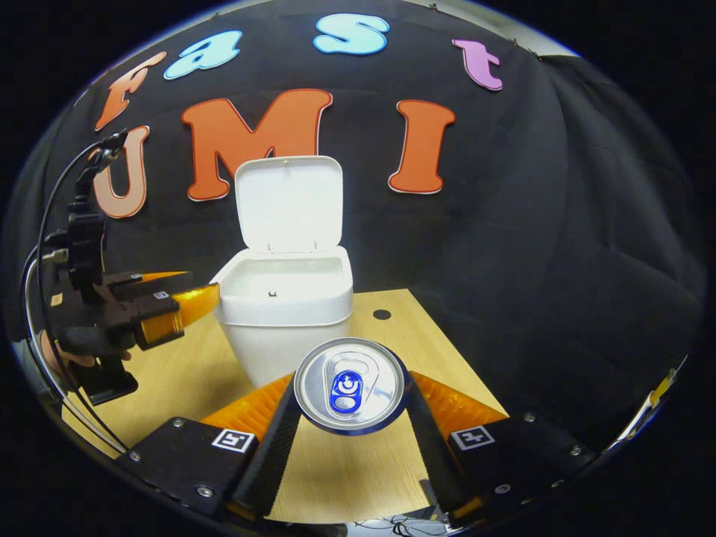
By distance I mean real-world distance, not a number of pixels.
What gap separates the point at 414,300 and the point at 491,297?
24.5 centimetres

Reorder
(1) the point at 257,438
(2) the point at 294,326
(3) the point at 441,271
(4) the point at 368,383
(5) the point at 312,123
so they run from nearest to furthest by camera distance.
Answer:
1. (1) the point at 257,438
2. (4) the point at 368,383
3. (2) the point at 294,326
4. (5) the point at 312,123
5. (3) the point at 441,271

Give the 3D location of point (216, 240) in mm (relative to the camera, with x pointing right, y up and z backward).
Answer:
(-373, 87, -549)

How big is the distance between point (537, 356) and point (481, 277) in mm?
373

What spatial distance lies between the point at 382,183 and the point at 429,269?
35.3 centimetres

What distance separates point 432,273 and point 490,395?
0.47 metres

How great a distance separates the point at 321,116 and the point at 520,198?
1.801 ft

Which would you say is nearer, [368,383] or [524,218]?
[368,383]

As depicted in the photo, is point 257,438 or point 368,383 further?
point 368,383

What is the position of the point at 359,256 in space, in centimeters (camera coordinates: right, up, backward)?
(0.5, 3.9, -66.4)

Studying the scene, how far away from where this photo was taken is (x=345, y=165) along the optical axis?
1.644 feet

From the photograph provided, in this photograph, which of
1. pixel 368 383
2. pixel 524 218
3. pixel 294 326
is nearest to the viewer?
pixel 368 383

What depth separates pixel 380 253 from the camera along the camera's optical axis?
66.9cm

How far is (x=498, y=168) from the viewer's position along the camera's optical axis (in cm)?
51.3

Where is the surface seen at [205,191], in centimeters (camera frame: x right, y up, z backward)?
(-36.0, 21.3, -45.6)

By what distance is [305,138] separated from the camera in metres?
0.43

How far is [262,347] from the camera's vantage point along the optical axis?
27.9 centimetres

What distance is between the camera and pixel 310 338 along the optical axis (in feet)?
0.92

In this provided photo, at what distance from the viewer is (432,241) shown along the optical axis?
675 millimetres

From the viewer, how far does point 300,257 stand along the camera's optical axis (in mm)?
411

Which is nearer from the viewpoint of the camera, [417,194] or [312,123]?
[312,123]

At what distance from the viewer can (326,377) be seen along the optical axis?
0.391 ft

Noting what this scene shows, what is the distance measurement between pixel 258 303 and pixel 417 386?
0.20 meters
